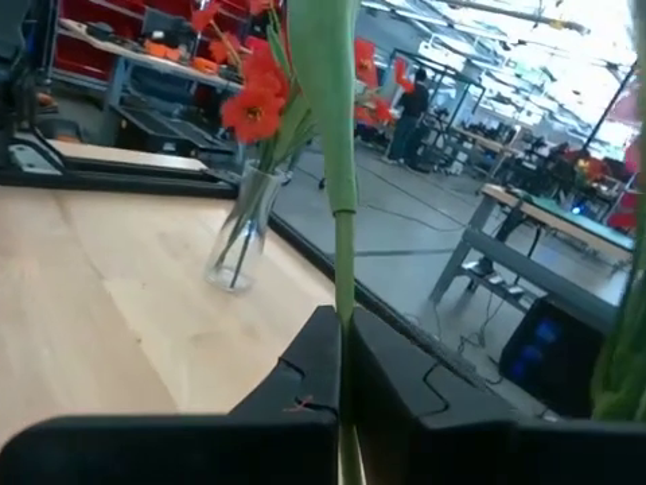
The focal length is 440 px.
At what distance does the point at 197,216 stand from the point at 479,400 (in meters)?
0.61

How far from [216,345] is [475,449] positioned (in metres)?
0.39

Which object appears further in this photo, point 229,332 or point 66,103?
point 66,103

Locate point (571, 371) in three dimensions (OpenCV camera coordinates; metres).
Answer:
(1.207, 0.627, 2.155)

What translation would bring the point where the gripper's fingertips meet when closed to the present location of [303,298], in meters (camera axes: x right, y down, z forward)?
(-0.031, 0.051, 0.435)

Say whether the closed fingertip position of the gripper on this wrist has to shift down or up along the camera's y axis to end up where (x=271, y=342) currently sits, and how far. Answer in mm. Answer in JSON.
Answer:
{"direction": "down", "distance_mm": 83}

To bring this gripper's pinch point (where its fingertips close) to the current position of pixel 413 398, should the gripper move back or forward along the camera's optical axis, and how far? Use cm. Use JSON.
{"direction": "back", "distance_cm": 4.7}

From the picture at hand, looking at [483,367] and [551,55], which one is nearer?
[483,367]

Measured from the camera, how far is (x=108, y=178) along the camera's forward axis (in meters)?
0.59

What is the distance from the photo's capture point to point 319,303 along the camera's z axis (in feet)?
1.79

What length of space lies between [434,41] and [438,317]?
3.32 meters

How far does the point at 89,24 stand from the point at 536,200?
10.450ft

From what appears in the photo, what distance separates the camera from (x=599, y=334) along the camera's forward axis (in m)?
2.08

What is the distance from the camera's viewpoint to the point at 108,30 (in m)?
3.00

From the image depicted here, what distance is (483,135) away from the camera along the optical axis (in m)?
4.54

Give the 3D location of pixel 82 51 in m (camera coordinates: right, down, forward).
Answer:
(-1.796, -1.422, 3.144)

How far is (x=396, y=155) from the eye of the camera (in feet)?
16.41

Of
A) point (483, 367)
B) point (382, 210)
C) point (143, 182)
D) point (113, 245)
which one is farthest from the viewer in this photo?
point (382, 210)

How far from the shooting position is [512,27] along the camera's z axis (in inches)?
172.99

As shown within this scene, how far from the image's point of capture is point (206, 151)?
7.175ft

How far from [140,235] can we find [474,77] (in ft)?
15.49

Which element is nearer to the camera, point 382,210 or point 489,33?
point 382,210

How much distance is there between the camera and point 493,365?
7.865ft

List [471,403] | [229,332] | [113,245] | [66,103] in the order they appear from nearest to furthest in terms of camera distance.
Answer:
1. [471,403]
2. [229,332]
3. [113,245]
4. [66,103]

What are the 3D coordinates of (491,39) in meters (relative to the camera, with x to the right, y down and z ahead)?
(1.715, -2.065, 4.489)

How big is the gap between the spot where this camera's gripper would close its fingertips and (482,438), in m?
0.07

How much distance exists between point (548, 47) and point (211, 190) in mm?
4659
